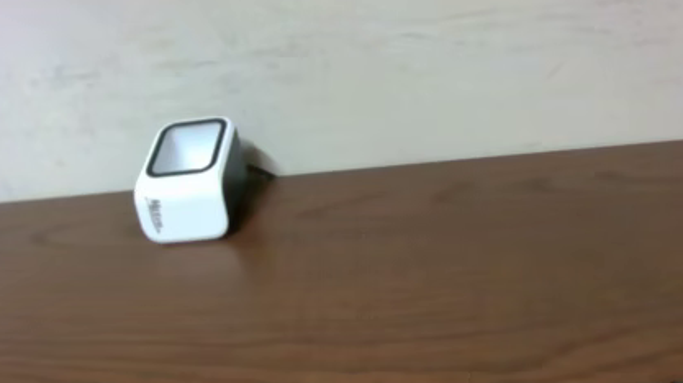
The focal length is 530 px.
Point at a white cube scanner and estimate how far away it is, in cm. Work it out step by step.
Location: (190, 187)
Endpoints: (136, 185), (245, 175)
Size in pixels = √((245 − 136)² + (185 − 175)²) = 109 px
Real size ≈ 10.3 cm
Depth = focal length × real size ÷ size in pixels = 530 × 10.3 ÷ 109 = 50.1 cm
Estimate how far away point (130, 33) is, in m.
0.54
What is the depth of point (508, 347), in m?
0.34
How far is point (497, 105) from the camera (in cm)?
54.7
